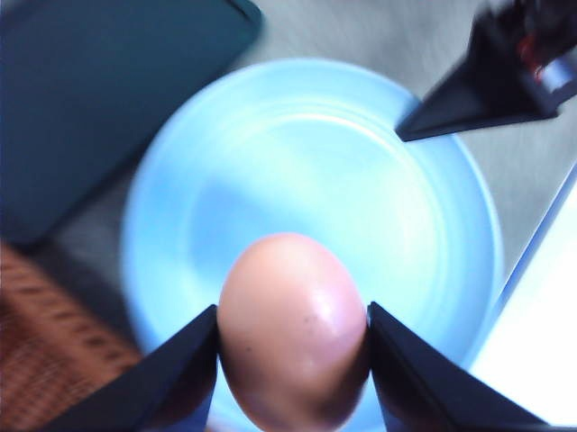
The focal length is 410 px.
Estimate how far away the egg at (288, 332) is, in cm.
10.7
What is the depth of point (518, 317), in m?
0.301
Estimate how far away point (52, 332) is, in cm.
20.9
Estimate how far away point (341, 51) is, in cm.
34.0
